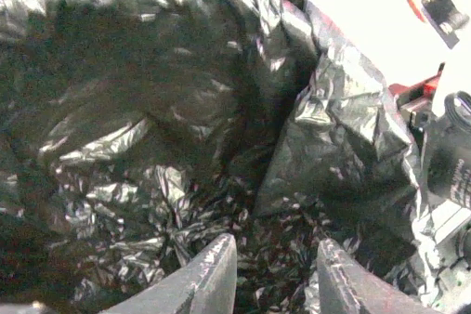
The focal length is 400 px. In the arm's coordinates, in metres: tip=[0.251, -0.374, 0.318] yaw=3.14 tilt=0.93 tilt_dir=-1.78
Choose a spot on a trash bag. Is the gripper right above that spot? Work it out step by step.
Trash bag: at (138, 111)
Where the gripper would land: (217, 222)
Gap right in the picture: about -0.062 m
Gap up in the picture: about 0.086 m
Picture right, in the arm's axes = (cos(yaw), sin(yaw)) = (cos(3.14), sin(3.14)) = (-1.000, 0.002)
Picture up, in the arm's axes = (-sin(yaw), cos(yaw)) = (-0.002, -1.000)
Move = gap right * picture right + gap up * picture up = -0.062 * (-1.000, 0.002) + 0.086 * (-0.002, -1.000) = (0.062, -0.086) m
New position = tip + move = (0.251, -0.374) + (0.062, -0.086) = (0.313, -0.460) m
Distance to move = sqrt(0.062^2 + (-0.086)^2) = 0.106 m
Lined up (within 0.02 m)? 0.106 >= 0.02, so no
